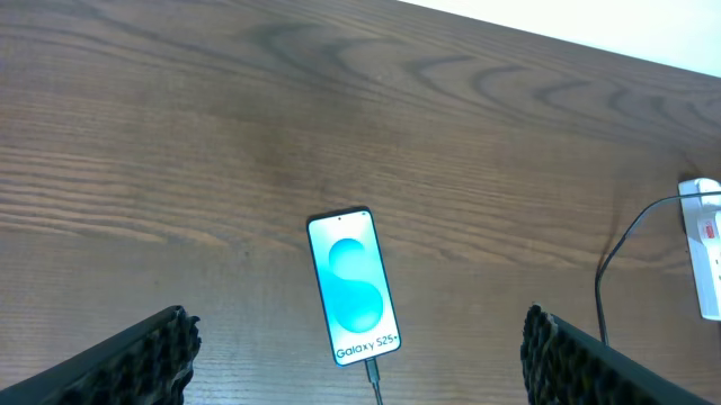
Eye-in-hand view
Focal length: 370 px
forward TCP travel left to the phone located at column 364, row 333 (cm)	21.7
